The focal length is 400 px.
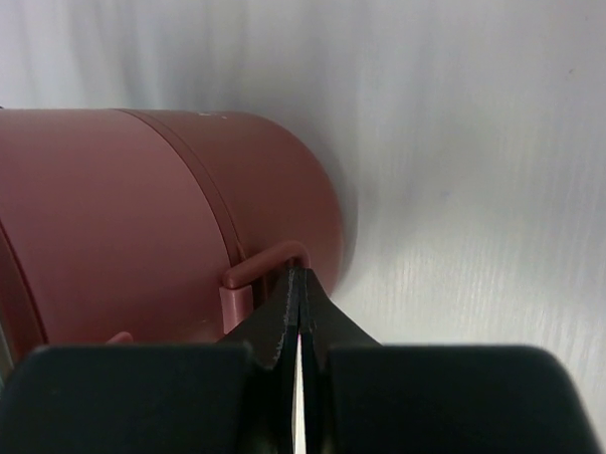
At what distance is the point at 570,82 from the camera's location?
14.9 centimetres

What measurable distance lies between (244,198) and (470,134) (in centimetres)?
10.4

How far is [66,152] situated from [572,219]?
7.43 inches

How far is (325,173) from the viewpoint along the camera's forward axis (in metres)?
0.22

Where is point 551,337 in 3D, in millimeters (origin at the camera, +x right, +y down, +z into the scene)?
(111, 50, 174)

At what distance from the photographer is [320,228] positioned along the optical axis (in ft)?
0.64

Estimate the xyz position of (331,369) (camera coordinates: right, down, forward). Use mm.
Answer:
(2, 13, 35)

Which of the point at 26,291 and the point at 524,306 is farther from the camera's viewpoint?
the point at 524,306

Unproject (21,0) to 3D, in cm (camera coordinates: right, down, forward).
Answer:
(-27.3, -22.0, 37.8)

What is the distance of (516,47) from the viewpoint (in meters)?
0.16

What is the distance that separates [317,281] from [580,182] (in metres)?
0.12

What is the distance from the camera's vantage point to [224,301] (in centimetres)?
13.3

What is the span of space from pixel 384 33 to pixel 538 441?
19.1cm

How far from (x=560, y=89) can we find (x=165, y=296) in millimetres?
164

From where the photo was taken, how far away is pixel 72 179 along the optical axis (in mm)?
116

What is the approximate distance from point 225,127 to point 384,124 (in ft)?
0.26

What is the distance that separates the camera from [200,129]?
16.3cm

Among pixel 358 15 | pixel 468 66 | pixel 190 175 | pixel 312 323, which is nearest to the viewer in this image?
pixel 312 323

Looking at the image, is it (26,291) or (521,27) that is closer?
(26,291)

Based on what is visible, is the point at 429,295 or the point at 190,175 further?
the point at 429,295

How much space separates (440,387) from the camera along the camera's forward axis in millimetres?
32

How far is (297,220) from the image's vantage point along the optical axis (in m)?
0.18

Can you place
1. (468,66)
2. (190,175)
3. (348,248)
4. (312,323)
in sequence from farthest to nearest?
(348,248), (468,66), (190,175), (312,323)
